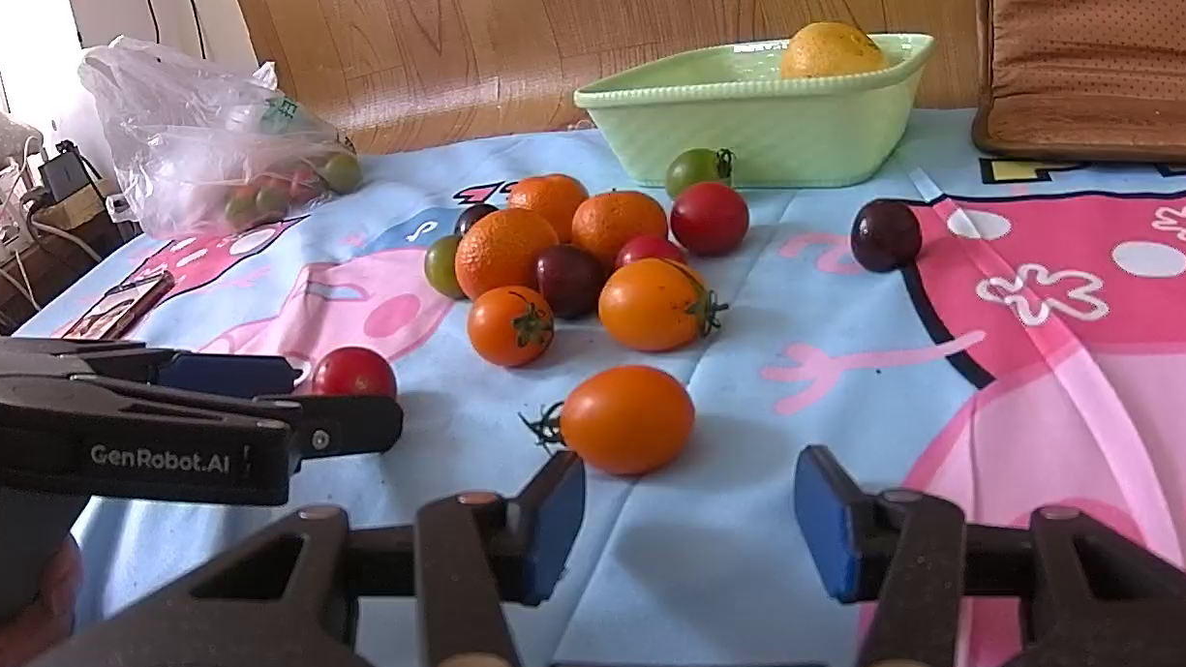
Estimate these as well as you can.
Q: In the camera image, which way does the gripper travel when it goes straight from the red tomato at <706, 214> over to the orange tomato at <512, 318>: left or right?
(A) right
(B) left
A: (B)
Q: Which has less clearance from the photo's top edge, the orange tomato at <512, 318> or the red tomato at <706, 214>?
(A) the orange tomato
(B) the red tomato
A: (B)
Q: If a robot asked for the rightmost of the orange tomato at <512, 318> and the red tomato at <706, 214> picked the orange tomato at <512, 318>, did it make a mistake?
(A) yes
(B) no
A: (A)
